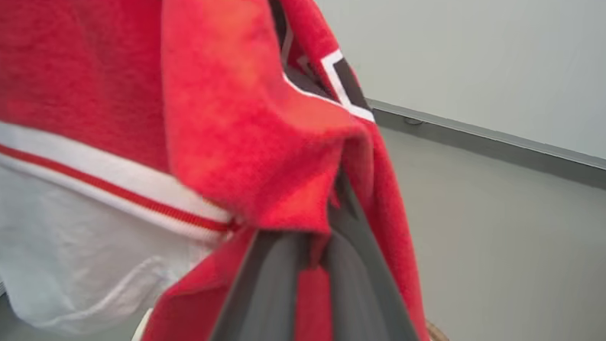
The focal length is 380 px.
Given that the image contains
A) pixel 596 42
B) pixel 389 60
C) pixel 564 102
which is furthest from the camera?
pixel 389 60

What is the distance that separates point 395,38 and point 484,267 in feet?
1.244

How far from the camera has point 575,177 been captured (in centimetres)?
65.0

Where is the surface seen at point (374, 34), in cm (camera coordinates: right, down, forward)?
(12.3, -23.0, 61.5)

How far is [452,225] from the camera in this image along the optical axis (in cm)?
61.5

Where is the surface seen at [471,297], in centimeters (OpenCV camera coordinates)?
(23.3, 17.5, 53.7)

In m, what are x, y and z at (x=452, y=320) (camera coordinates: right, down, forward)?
(0.199, 0.199, 0.520)

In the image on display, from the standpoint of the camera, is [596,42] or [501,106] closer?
[596,42]

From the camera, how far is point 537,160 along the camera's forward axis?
2.176ft

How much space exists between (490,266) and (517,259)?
0.043m

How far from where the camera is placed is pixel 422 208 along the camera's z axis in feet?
2.108

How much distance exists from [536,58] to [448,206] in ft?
0.876

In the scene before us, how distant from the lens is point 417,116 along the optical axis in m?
0.692

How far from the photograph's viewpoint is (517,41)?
51.4cm

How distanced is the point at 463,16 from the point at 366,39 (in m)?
0.162

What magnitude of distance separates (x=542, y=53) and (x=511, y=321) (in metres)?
0.368

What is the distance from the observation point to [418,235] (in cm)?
61.1

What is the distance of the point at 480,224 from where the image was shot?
61.3 centimetres

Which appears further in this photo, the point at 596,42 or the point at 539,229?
the point at 539,229

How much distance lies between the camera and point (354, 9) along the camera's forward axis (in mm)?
599

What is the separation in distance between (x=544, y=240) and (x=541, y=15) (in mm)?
335

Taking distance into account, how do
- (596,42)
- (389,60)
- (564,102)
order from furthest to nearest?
(389,60), (564,102), (596,42)

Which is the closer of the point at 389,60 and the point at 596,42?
the point at 596,42
